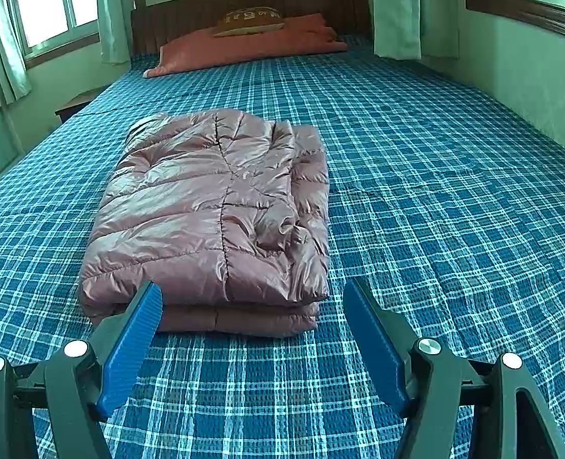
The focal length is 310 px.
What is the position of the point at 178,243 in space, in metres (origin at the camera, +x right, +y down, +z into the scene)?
(-0.091, 0.013, 0.267)

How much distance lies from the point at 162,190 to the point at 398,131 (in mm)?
490

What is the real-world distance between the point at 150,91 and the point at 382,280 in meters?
1.124

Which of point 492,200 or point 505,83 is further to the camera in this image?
point 505,83

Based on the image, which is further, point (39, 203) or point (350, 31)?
point (350, 31)

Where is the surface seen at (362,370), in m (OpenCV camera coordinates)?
(0.072, 0.124, 0.251)

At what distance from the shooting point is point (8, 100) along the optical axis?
1.535 meters

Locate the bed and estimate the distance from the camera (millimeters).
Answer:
[452, 221], 382 millimeters

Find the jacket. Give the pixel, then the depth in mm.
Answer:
(219, 216), 302 mm

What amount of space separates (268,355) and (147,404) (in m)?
0.119

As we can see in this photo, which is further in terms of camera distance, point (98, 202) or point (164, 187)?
point (98, 202)

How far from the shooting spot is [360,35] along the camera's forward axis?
158.4 cm

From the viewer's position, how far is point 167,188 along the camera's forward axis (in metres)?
0.333

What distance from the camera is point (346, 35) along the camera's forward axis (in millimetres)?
1550

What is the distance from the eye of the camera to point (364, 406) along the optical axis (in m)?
0.225

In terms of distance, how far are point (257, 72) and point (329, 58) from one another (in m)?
0.362

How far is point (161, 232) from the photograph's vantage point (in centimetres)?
27.6

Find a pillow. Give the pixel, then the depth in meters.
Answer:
[249, 44], 1.299 meters

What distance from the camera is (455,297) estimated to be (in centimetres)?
29.5

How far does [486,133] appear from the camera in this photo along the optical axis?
58.0 cm
